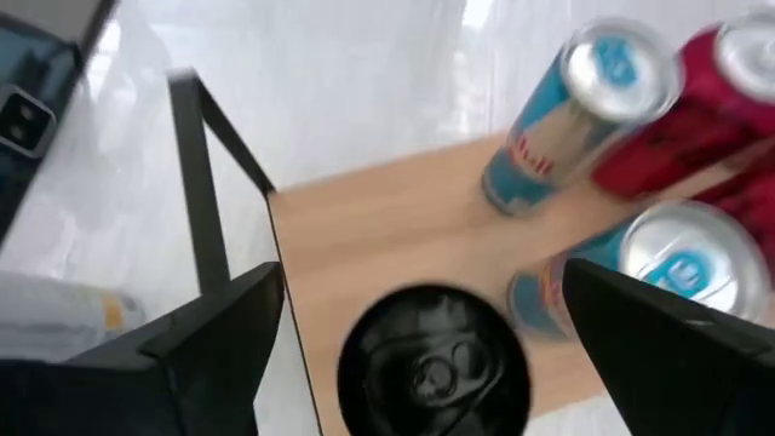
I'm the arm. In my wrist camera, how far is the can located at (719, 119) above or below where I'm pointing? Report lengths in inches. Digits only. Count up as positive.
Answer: 1.3
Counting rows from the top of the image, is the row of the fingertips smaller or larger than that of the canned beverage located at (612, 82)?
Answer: larger
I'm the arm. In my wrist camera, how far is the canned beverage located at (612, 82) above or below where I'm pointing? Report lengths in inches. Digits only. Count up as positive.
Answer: 2.0
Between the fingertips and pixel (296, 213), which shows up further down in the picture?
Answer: the fingertips
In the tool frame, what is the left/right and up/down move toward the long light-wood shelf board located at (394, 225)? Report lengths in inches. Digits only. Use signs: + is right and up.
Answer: (-0.2, -1.9)
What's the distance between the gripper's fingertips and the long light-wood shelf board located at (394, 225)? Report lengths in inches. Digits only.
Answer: 6.7
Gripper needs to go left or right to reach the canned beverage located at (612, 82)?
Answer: right
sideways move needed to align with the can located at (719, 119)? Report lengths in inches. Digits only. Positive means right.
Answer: 6.2
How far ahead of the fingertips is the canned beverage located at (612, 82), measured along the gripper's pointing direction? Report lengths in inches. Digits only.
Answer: 3.3
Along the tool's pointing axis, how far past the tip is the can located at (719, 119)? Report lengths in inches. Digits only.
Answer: 4.2
